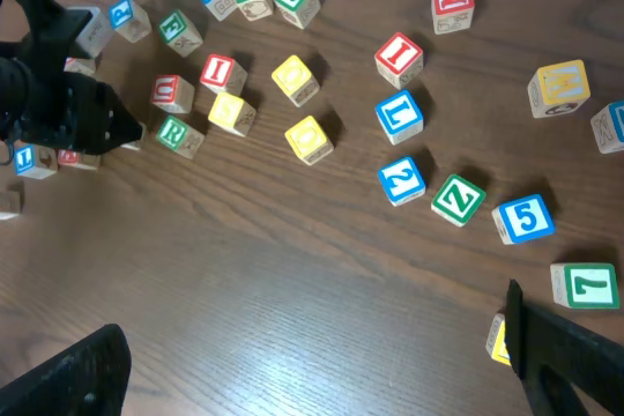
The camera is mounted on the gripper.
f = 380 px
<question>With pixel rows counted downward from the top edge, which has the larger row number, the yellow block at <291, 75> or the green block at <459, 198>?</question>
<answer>the green block</answer>
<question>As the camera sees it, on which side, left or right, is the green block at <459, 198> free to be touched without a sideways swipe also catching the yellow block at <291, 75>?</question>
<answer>right</answer>
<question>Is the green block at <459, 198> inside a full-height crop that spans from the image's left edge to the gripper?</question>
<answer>no</answer>
